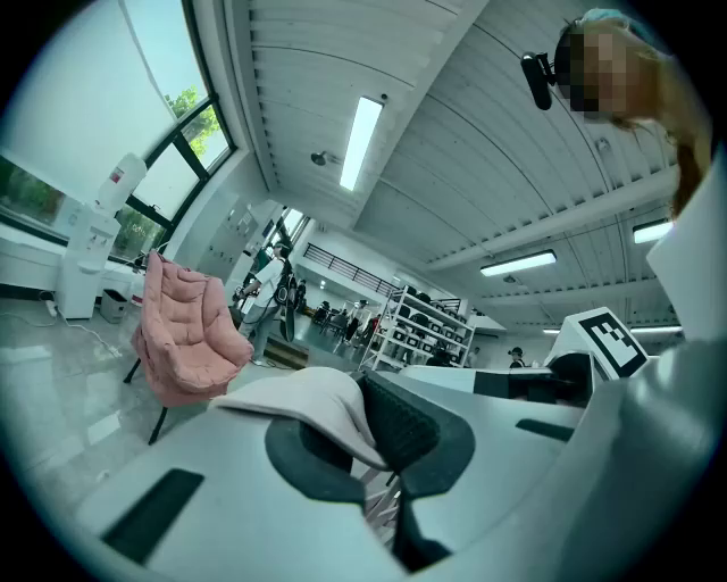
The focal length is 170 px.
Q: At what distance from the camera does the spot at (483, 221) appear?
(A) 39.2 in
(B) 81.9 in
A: B
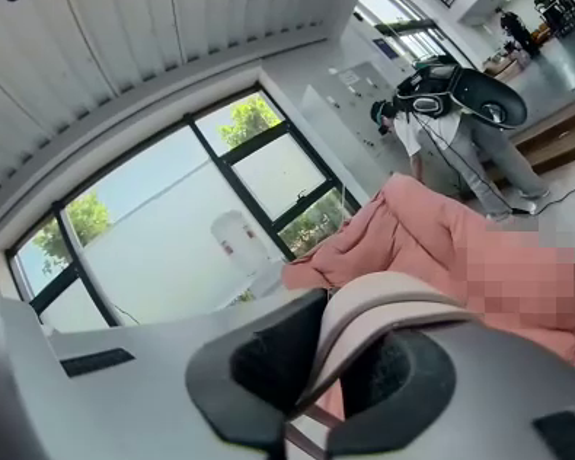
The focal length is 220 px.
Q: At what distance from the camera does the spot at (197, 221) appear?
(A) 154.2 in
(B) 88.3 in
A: B
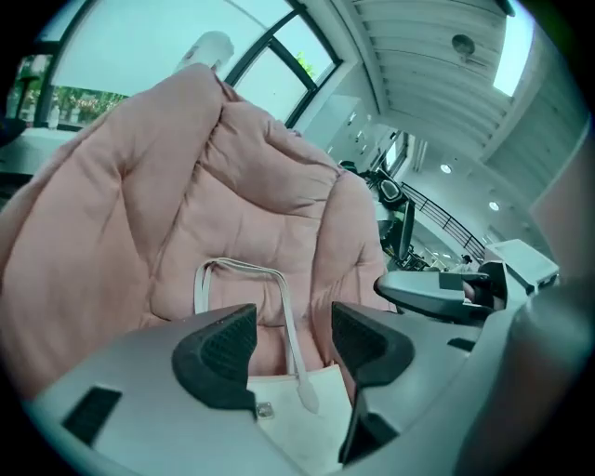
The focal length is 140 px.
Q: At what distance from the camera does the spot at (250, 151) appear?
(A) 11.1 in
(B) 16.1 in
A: A
